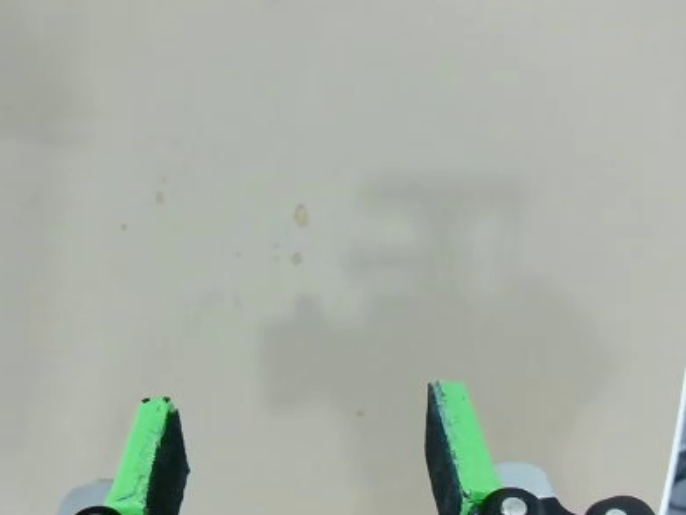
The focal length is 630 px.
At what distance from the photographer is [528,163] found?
1.071 feet

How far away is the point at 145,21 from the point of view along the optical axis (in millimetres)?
330

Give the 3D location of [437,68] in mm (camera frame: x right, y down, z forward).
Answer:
(51, -101, 326)

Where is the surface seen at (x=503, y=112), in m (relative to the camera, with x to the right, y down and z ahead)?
(0.087, -0.078, 0.326)

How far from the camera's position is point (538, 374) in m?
0.330

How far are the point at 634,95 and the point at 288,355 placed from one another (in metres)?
0.242

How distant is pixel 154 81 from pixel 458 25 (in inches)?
6.67

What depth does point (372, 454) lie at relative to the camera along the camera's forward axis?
334 mm

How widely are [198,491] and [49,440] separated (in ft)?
0.315

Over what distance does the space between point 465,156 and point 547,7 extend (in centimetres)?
10.0

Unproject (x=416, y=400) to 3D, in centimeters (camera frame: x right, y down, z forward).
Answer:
(4.0, 7.6, 33.1)

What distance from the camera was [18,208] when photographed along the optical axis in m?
0.335

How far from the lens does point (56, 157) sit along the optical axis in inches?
13.14

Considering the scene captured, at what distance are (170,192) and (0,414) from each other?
0.175m

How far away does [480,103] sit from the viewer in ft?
1.071

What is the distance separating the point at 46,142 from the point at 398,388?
0.799 feet

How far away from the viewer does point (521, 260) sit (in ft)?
1.078

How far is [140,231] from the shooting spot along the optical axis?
13.14 inches
